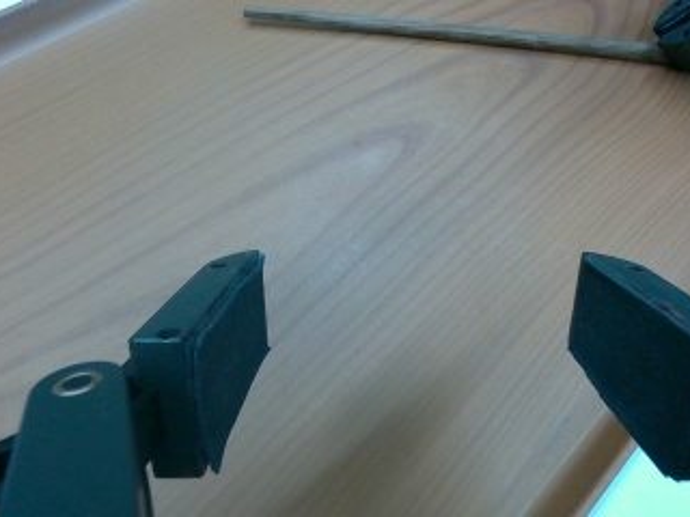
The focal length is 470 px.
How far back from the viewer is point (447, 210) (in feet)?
0.552

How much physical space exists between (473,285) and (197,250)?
0.094 m

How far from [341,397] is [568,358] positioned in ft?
0.240

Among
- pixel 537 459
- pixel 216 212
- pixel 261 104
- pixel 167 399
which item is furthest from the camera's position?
pixel 261 104

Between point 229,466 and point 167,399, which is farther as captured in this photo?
point 229,466

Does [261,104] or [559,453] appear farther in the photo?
[261,104]

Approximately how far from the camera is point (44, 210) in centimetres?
16.7

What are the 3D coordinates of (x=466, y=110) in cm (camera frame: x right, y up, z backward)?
(5.0, 6.0, -18.8)

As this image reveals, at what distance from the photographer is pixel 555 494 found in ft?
0.420

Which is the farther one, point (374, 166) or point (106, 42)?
point (106, 42)

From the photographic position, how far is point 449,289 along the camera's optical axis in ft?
0.510

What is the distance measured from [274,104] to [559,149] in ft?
0.375

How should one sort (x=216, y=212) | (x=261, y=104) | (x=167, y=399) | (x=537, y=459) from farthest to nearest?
(x=261, y=104) > (x=216, y=212) > (x=537, y=459) > (x=167, y=399)

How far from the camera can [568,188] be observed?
0.173 metres

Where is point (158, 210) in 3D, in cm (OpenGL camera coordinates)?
(-6.5, 1.7, -16.8)

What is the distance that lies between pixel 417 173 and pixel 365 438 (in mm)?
95

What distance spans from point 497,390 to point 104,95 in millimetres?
182

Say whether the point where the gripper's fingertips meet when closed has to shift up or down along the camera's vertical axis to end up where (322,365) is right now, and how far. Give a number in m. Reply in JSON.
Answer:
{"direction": "down", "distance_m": 0.025}

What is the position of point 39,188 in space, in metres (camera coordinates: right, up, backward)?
(-0.107, 0.025, -0.171)

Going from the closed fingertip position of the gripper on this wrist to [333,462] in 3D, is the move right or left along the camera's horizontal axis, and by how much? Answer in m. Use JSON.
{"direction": "left", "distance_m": 0.020}

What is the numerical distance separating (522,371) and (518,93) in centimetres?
11.7

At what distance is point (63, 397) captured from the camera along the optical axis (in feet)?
0.214

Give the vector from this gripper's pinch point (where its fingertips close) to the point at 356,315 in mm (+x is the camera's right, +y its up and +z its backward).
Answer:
(-13, -11, -39)

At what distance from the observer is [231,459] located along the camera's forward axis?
134 millimetres

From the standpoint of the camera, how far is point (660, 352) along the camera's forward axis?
2.84 inches

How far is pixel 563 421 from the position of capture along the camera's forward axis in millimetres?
137

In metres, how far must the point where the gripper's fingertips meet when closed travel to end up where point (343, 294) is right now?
0.046
